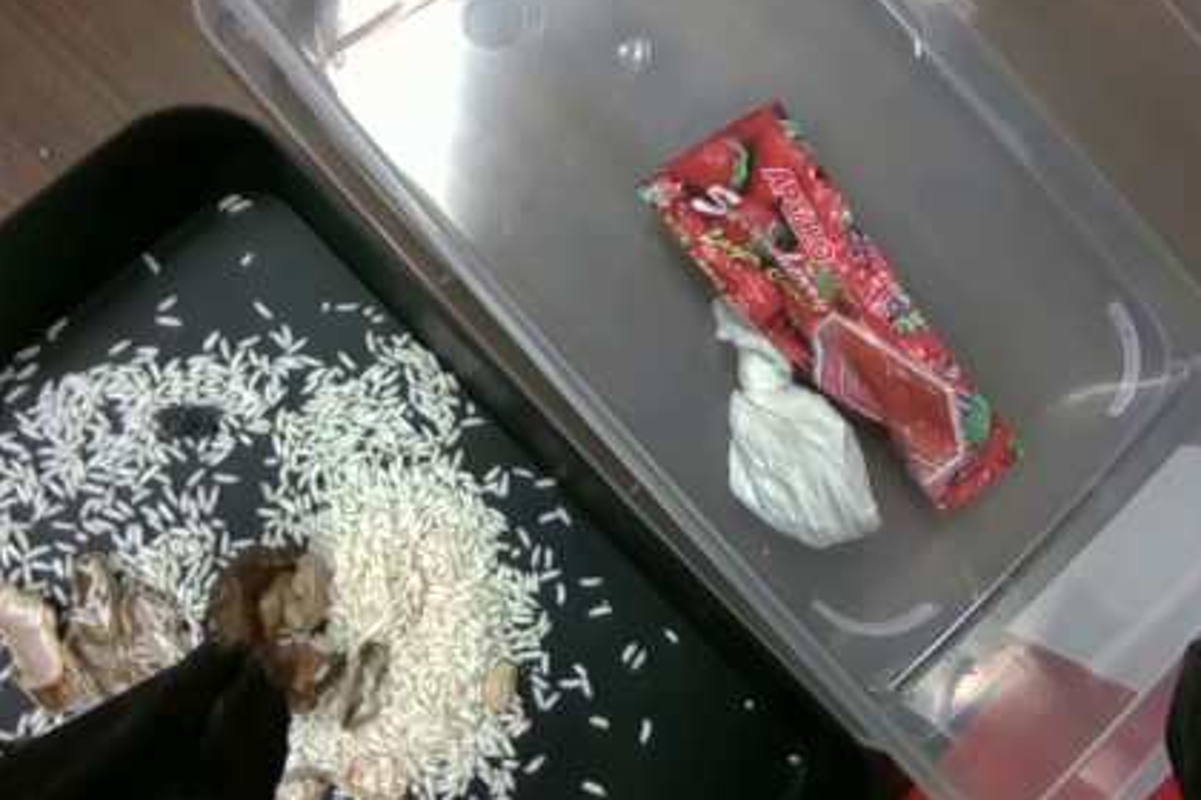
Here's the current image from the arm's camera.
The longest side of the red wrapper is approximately 0.134 meters.
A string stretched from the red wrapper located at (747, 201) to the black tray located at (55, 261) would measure 0.190 meters.
